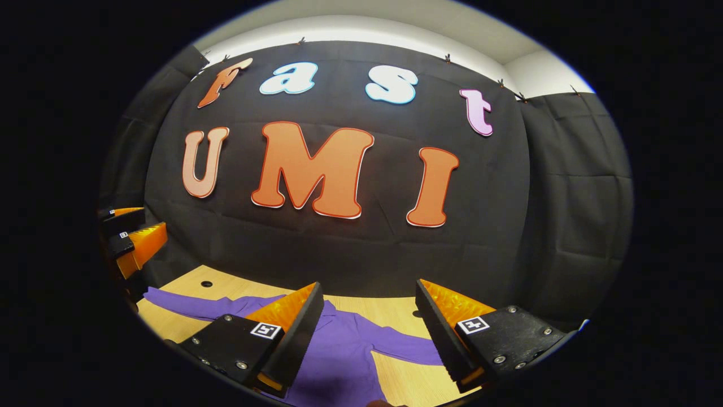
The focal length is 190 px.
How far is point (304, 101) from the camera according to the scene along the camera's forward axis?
0.480 m

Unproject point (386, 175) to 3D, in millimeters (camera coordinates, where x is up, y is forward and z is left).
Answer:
(119, 562, -75)

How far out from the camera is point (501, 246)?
0.694 metres

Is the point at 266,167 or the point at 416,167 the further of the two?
the point at 416,167

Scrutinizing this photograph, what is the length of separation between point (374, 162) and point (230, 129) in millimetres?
536

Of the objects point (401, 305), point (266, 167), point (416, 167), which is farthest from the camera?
point (401, 305)

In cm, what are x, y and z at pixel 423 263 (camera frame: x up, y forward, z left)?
(-24.7, 66.5, -23.9)

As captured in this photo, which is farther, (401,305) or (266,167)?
(401,305)

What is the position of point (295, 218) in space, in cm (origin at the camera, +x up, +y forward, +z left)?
(-3.5, 55.6, 21.6)

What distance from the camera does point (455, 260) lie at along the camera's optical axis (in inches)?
26.84

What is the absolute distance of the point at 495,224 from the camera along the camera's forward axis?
26.27 inches

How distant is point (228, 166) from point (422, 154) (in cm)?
66.4

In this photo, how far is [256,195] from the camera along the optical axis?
1.693ft

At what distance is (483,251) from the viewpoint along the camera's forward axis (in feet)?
2.247

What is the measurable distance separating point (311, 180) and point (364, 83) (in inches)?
16.93

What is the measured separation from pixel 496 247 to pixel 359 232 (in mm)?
680

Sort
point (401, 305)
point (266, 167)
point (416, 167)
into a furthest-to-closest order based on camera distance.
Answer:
point (401, 305) → point (416, 167) → point (266, 167)

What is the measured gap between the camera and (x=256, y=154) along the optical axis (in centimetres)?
48.6

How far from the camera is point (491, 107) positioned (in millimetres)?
563

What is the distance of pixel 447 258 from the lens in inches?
26.51

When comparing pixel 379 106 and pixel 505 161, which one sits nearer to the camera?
pixel 379 106

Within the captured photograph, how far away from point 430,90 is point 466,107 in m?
0.177

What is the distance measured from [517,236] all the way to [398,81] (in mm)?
1010
